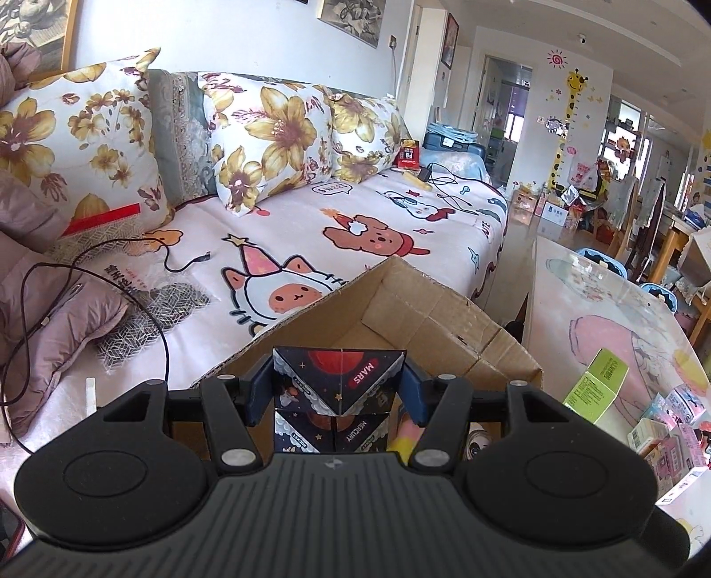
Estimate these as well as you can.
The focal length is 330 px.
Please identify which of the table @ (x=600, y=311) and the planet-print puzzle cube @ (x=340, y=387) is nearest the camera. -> The planet-print puzzle cube
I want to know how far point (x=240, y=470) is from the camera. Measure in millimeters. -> 56 millimeters
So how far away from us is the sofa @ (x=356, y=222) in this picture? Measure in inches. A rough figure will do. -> 35 inches
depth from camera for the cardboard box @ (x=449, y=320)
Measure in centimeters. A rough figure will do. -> 32 centimeters
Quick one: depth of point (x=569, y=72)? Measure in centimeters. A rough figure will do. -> 252 centimeters
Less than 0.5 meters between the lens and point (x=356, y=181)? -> No
